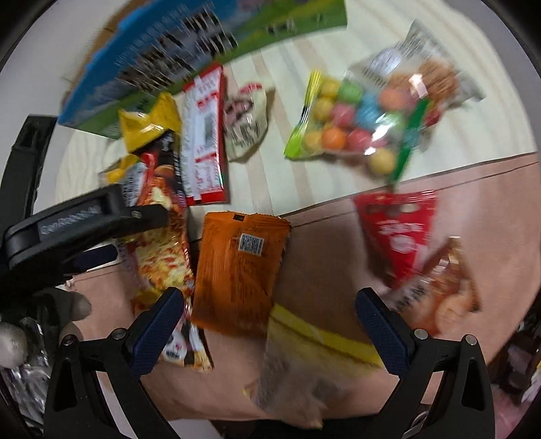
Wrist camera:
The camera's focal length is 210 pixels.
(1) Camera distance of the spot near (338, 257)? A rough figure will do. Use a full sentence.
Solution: The distance from the camera to the spot near (338, 257) is 13cm.
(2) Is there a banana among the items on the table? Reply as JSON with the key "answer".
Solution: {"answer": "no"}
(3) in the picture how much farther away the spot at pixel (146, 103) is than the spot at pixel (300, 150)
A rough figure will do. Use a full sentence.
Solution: Relative to the camera, the spot at pixel (146, 103) is deeper than the spot at pixel (300, 150) by 8cm.
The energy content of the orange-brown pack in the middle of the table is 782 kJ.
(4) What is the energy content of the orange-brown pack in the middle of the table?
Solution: 782 kJ
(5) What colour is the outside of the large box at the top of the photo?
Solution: The outside of the box is blue.
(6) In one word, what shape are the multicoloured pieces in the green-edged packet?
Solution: Round
